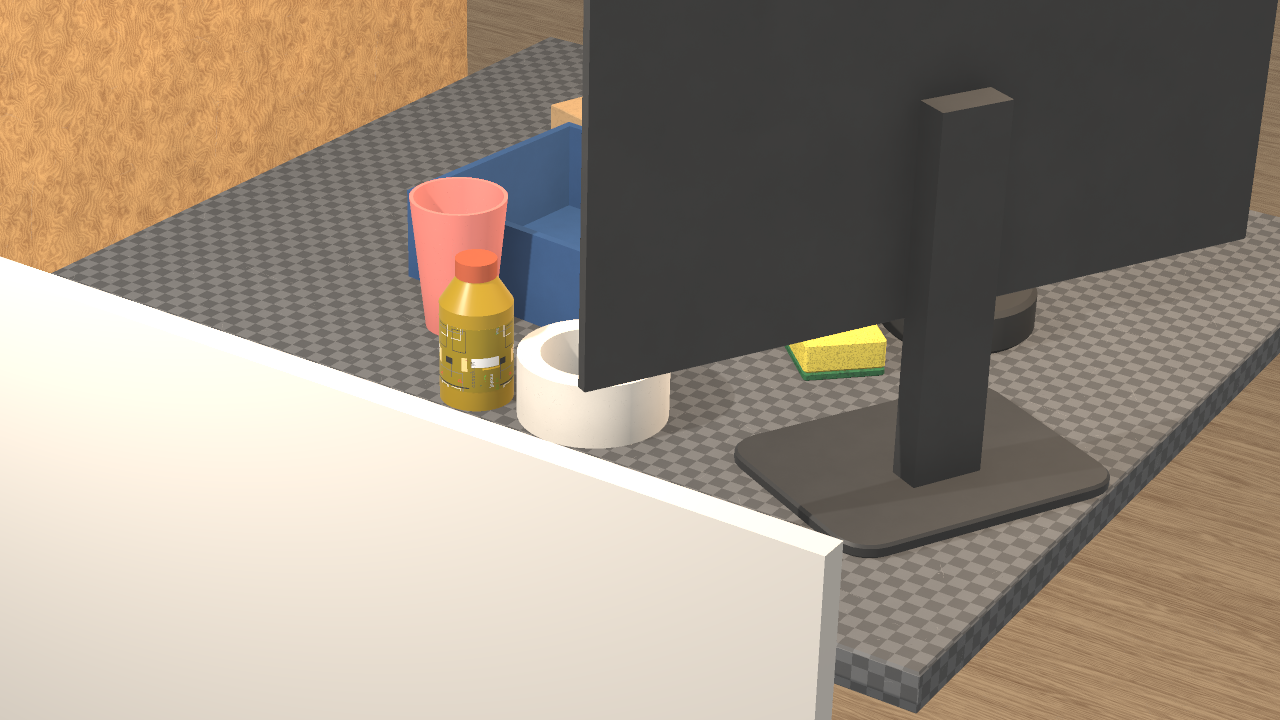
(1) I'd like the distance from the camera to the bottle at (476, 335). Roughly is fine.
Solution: around 1.9 meters
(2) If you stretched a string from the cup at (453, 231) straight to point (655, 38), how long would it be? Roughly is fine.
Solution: around 0.4 meters
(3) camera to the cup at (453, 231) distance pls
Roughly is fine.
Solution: around 1.9 meters
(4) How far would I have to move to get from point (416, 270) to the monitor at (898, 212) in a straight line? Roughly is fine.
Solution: around 0.5 meters
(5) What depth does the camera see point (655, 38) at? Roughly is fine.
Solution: around 1.6 meters
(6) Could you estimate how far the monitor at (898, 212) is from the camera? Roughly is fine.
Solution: around 1.7 meters
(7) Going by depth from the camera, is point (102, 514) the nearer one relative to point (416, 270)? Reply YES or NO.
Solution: YES
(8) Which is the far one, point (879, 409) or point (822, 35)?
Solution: point (879, 409)
